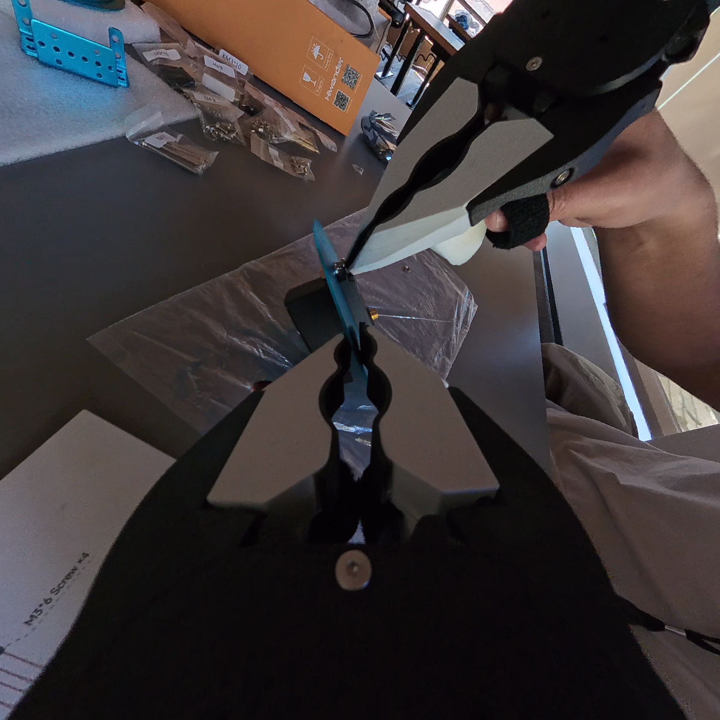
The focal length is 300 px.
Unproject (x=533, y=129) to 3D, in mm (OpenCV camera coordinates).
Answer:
(71, -94, 124)

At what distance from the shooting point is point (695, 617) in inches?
12.06

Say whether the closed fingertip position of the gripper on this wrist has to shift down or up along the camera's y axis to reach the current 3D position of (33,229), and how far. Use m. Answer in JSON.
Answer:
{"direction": "up", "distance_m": 0.054}

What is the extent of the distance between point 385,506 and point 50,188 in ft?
0.877

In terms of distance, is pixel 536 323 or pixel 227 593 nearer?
pixel 227 593

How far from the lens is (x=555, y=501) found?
6.4 cm

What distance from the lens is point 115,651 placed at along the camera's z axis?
0.041 meters

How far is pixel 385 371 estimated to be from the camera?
10.4 centimetres

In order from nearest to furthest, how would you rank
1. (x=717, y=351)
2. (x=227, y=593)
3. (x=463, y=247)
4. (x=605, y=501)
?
1. (x=227, y=593)
2. (x=463, y=247)
3. (x=717, y=351)
4. (x=605, y=501)

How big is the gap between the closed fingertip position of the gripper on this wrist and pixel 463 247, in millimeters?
79

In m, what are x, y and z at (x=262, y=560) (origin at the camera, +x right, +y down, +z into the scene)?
(-0.016, 0.034, 0.051)

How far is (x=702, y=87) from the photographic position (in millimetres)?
2634

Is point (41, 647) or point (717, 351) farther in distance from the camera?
point (717, 351)

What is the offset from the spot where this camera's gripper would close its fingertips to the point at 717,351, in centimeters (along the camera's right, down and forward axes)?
(29.7, 0.7, 9.9)

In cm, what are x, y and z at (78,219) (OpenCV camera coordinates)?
(-16.1, -8.1, 17.3)

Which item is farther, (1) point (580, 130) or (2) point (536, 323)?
(2) point (536, 323)

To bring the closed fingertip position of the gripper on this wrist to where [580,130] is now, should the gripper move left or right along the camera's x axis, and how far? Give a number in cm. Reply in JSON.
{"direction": "right", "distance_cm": 8.4}

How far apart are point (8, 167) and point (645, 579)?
2.144ft

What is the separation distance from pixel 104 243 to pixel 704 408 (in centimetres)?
236.0

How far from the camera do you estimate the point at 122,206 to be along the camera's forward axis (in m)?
0.191

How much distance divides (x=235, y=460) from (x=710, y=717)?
0.488 metres

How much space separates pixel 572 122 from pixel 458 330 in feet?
0.677

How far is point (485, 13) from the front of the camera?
4351mm

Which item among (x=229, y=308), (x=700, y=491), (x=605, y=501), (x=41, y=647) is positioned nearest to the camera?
(x=41, y=647)

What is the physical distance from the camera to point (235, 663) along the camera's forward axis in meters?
0.040

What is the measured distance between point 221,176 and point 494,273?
35.7cm

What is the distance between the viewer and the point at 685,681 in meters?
0.286
